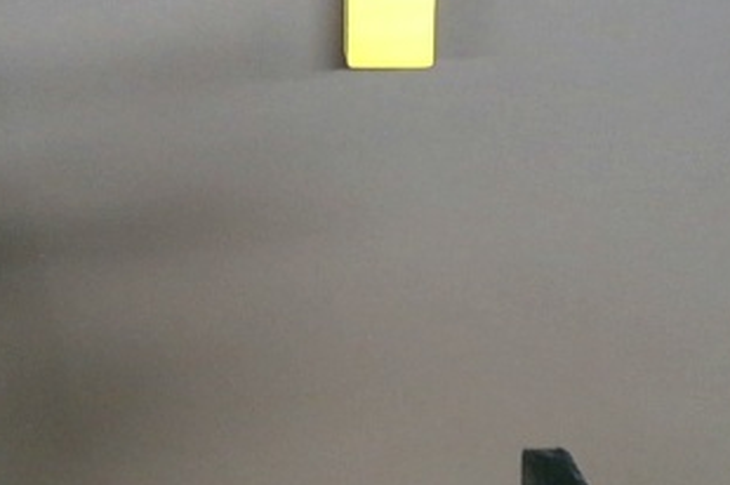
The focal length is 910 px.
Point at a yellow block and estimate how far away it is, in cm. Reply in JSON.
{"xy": [389, 12], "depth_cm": 53.0}
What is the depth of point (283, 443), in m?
0.640
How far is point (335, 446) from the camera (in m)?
0.641
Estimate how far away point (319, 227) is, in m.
0.604
